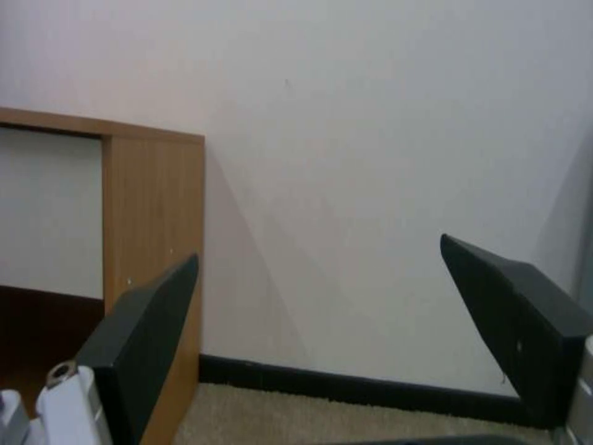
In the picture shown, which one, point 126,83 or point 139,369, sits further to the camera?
point 126,83

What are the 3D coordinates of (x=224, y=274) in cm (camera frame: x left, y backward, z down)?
(16.8, -69.9, 8.7)

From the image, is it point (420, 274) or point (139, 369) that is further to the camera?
point (420, 274)

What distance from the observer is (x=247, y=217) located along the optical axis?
2.227 ft

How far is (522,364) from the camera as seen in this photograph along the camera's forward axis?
3.19 inches

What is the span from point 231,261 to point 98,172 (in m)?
0.37

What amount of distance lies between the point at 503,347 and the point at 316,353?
2.155ft

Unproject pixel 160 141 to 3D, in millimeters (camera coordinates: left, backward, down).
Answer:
(209, -459, -95)

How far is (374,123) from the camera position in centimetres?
63.8

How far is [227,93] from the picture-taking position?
2.119 feet

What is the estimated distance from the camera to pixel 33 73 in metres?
0.66

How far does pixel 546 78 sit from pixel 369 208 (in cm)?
40.7

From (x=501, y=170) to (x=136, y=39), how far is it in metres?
0.81

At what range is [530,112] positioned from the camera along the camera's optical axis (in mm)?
617

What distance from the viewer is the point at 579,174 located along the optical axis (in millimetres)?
627

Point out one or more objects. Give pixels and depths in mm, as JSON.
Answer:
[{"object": "wall", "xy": [371, 154], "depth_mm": 646}]

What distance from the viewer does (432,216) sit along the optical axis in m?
0.66

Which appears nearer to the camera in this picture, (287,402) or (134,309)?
(134,309)
